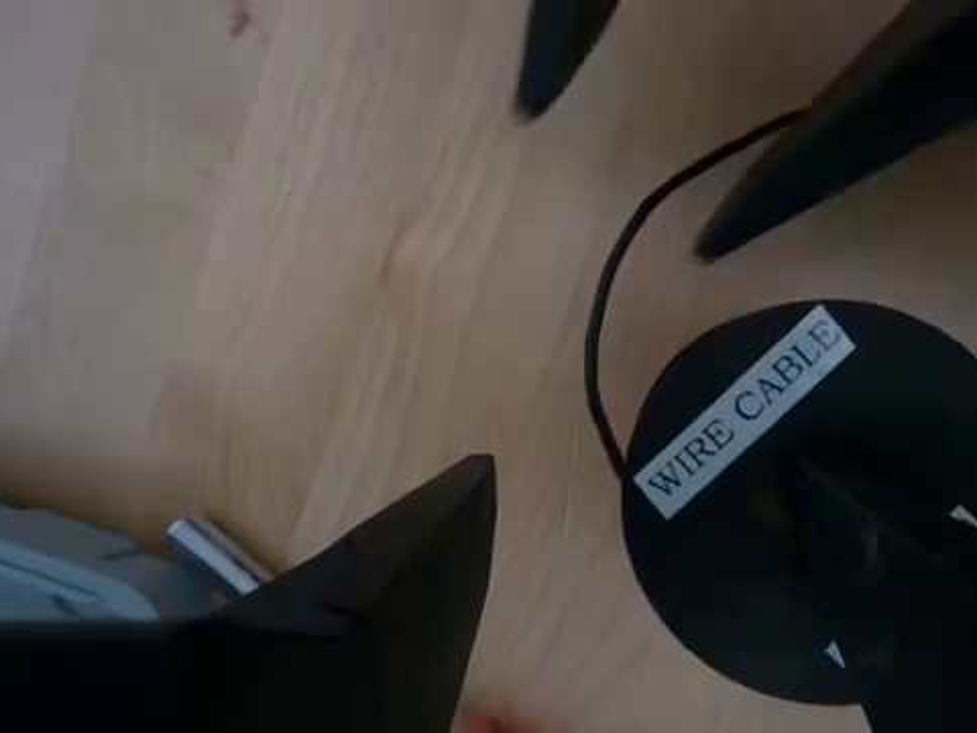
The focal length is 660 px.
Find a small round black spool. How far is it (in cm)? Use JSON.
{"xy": [912, 410], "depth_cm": 10.4}
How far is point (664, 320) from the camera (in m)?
0.14
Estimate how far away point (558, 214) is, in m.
0.14
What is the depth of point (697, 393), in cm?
10.8
